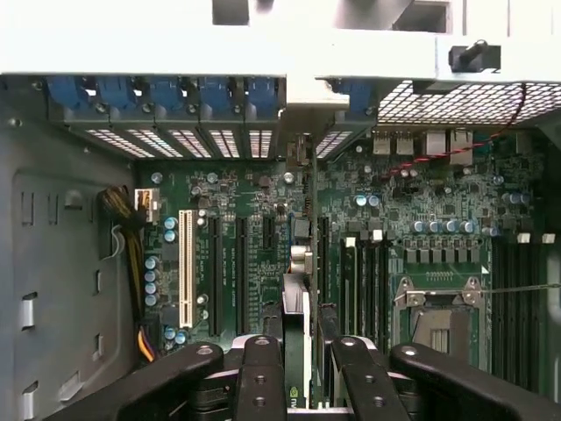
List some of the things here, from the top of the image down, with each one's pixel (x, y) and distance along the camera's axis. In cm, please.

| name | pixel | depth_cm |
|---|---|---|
| blue plastic latch | [67, 91] | 14.3 |
| blue plastic latch | [214, 91] | 14.5 |
| blue plastic latch | [359, 91] | 14.7 |
| blue plastic latch | [117, 92] | 14.3 |
| blue plastic latch | [166, 92] | 14.4 |
| blue plastic latch | [261, 94] | 14.7 |
| beige PCI slot | [187, 218] | 25.2 |
| black PCIe slot | [323, 223] | 26.1 |
| black PCIe slot | [268, 232] | 25.8 |
| black PCIe slot | [242, 233] | 26.0 |
| black PCIe slot | [382, 249] | 26.5 |
| green computer motherboard | [402, 253] | 27.2 |
| black PCIe slot | [215, 263] | 26.1 |

